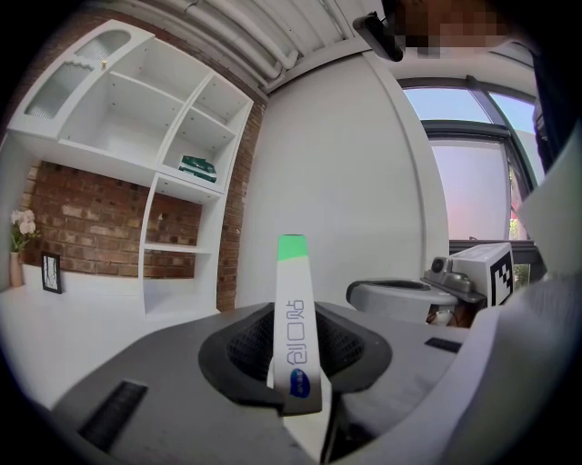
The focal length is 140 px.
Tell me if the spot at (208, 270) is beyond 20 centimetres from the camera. yes
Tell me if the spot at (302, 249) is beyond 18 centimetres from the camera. no
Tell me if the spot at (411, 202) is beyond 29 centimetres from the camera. yes
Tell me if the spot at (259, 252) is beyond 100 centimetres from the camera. no
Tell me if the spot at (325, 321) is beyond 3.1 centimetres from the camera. yes
